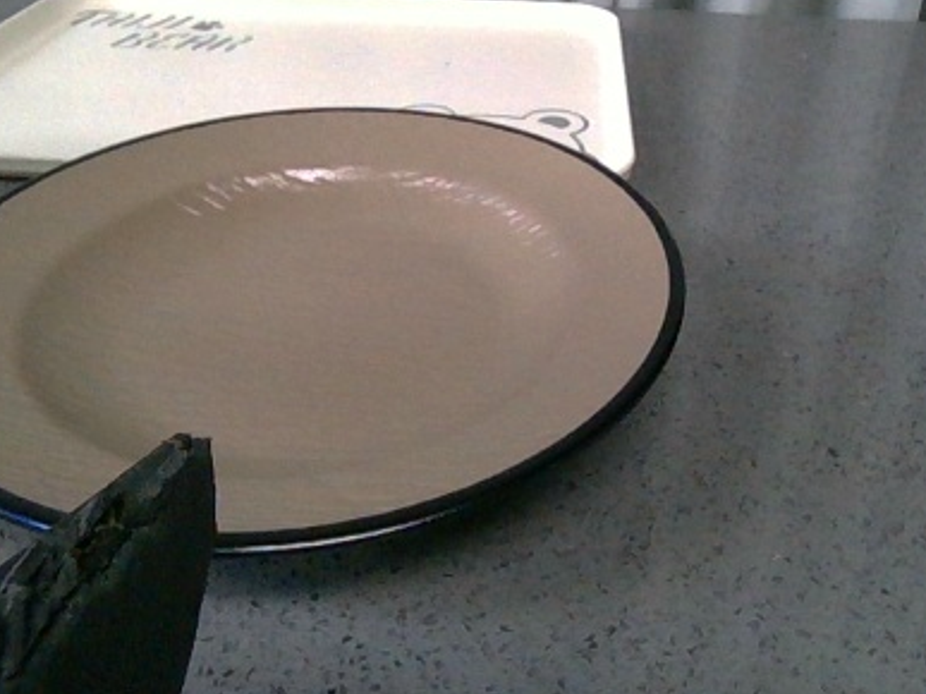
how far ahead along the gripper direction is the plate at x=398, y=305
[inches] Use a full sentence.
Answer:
In the pointing direction, the distance still to close between the jaws and the plate at x=398, y=305 is 7.5 inches.
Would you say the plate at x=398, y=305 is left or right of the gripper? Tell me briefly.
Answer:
Measured against the claw, the plate at x=398, y=305 lies left.
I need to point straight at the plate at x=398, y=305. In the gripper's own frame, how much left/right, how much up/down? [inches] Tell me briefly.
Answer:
It's 1.7 inches left and 4.1 inches down.
